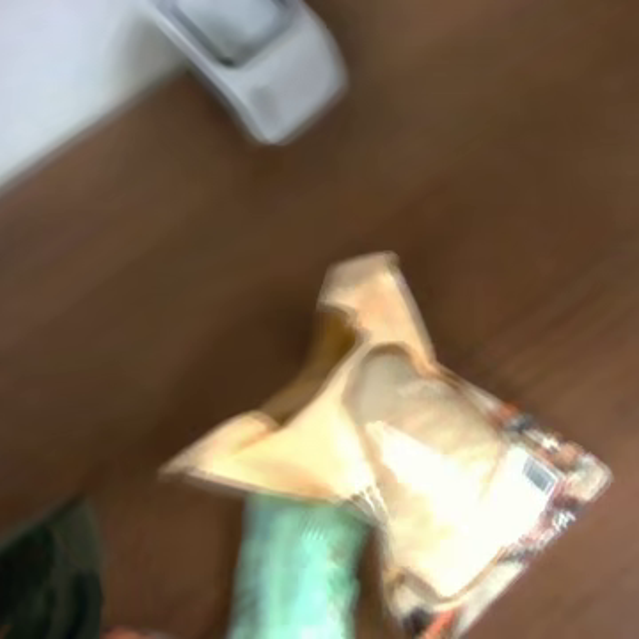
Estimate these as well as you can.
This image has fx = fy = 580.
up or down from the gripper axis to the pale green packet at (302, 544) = down
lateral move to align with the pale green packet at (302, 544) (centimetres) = left 4.4
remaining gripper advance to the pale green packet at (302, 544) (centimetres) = 15.4
